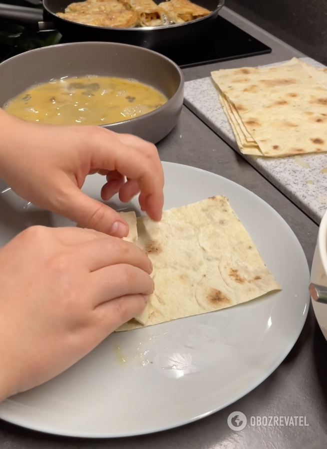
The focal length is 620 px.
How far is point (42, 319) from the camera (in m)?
0.42
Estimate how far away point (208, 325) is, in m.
0.47
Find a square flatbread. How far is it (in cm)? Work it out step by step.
Pixel: (199, 262)
Edge pixels: (117, 330), (253, 244)
Size in pixels = √((253 - 117)² + (330 - 244)²) = 161 px
True size ≈ 13.5 cm
Distance = focal length · true size / size in pixels = 620 · 13.5 / 161 = 52.0 cm
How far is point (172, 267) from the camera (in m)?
0.52
